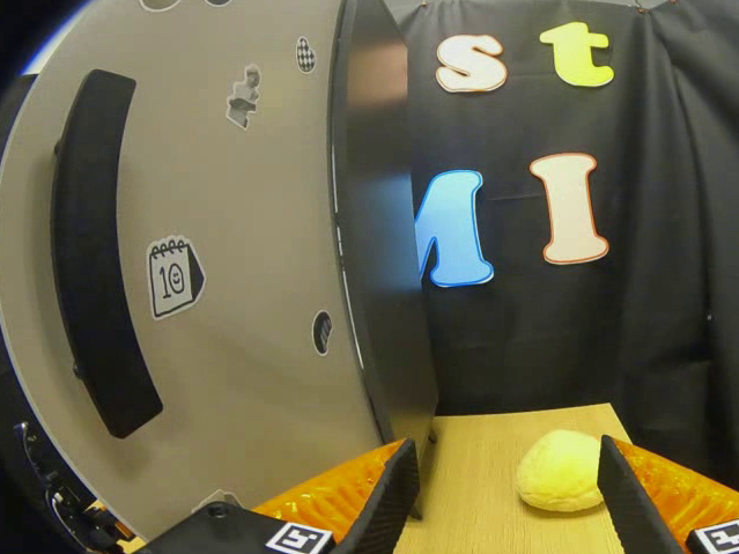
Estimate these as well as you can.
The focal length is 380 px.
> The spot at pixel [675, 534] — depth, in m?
It's about 0.047 meters away.
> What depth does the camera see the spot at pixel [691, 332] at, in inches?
Maybe 24.2 inches.
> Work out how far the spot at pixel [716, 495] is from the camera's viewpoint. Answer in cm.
About 5.4 centimeters from the camera.
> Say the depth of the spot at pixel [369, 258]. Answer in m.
Depth: 0.436 meters.
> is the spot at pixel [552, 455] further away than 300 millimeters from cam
yep
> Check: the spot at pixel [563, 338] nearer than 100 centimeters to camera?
yep
